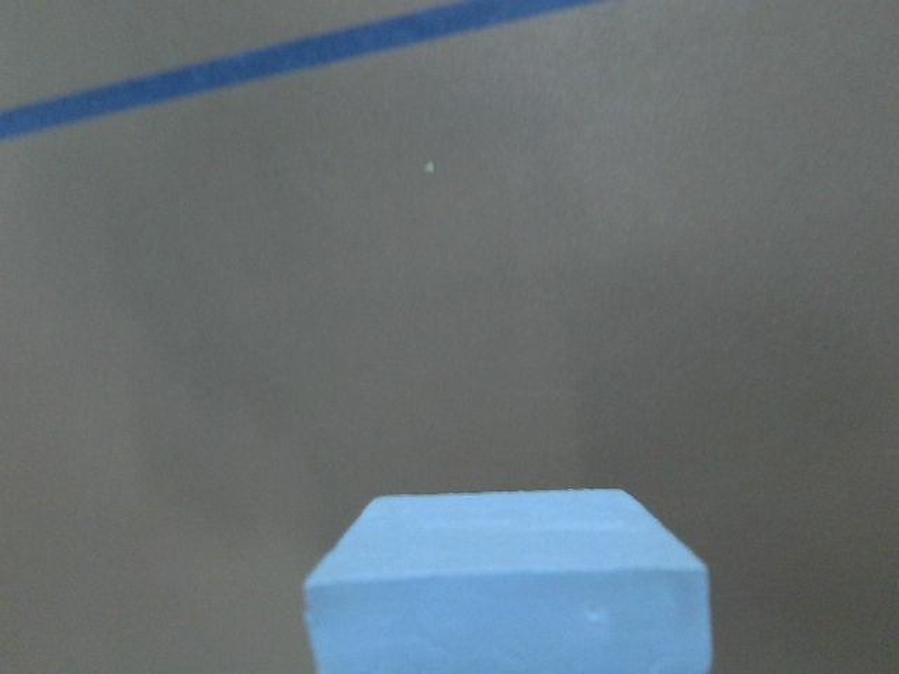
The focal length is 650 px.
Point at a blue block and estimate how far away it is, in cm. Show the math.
Location: (516, 582)
Endpoints: (306, 582), (707, 582)
Size in pixels = 707 − 306 = 401 px
True size ≈ 6.2 cm
Depth = focal length × true size / size in pixels = 650 × 6.2 / 401 = 10.0 cm
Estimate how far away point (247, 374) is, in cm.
21.2
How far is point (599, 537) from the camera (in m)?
0.12
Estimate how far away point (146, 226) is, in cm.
21.9
